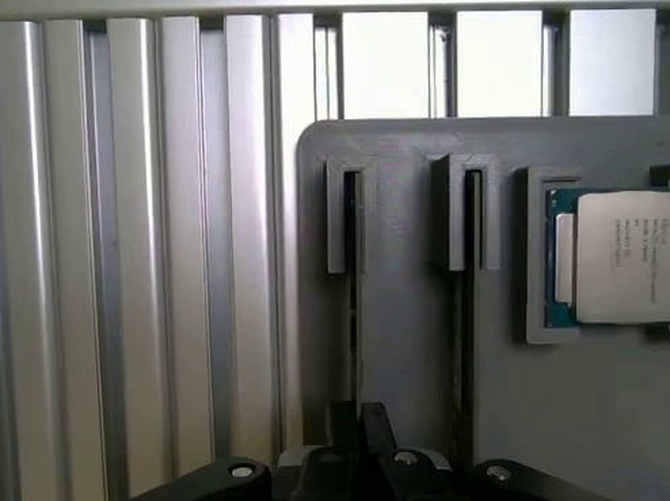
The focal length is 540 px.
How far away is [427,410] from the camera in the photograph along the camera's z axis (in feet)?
0.60

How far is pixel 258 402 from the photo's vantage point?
0.19 m

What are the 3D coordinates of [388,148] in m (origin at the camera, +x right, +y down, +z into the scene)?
(0.018, -0.034, 0.180)

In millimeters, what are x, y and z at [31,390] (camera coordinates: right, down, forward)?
(-108, 50, 184)

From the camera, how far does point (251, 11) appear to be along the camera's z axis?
18.4cm

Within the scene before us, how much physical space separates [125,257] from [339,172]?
8.1cm

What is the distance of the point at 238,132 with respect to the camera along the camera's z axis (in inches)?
7.28

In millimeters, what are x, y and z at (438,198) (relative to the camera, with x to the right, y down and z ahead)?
(33, -16, 172)

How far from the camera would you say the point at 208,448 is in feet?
0.61

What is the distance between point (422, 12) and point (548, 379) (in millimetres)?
133

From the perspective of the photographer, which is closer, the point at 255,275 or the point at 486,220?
the point at 486,220

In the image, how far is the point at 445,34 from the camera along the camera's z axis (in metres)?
0.19

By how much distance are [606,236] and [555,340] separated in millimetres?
37

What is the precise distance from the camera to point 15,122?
0.593 ft

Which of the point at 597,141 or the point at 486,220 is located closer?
the point at 486,220

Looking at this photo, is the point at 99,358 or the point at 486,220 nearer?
the point at 486,220

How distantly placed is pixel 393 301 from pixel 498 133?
0.217 ft

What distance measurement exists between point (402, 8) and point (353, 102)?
3.7cm

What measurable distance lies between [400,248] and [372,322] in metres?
0.03

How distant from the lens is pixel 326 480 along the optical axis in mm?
99

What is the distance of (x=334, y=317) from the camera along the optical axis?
0.18 metres
